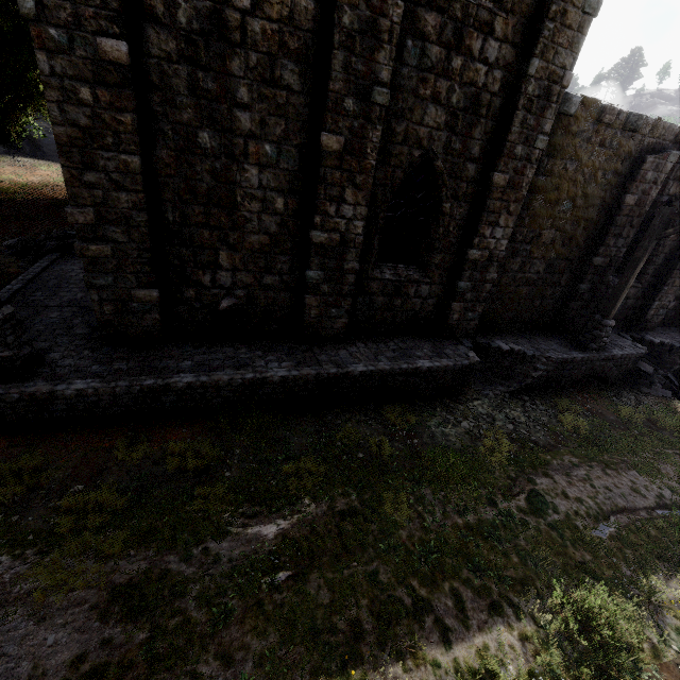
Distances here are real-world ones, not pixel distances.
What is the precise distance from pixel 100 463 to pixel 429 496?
6.26 metres

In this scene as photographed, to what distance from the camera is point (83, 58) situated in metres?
5.52

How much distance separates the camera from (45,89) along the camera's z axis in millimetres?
5562

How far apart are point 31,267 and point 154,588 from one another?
11325 millimetres

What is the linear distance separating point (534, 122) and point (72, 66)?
9.67m

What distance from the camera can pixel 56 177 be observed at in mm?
21812

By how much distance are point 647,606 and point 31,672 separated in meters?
8.76

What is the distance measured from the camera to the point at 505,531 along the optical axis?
6449 millimetres

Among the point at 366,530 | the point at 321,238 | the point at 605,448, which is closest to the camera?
the point at 366,530

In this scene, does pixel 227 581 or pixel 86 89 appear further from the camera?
pixel 86 89

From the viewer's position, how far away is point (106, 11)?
5.33 metres

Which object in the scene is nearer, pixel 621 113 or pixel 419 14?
pixel 419 14

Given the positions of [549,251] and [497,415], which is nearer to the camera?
[497,415]

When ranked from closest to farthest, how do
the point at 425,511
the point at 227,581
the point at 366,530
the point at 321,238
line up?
1. the point at 227,581
2. the point at 366,530
3. the point at 425,511
4. the point at 321,238

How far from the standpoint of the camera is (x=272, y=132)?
7.05m

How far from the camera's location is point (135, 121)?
20.1 ft

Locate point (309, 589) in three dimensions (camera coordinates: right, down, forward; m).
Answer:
(-0.44, 3.64, 4.96)

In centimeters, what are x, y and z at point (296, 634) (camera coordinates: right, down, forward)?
(-56, 381, 440)

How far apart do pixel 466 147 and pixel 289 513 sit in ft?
30.1

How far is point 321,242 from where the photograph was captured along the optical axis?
8.12 metres

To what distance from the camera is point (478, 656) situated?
4648mm

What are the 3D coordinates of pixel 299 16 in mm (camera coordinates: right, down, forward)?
(-752, -5951, 6254)

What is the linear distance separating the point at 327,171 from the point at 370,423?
19.4 ft
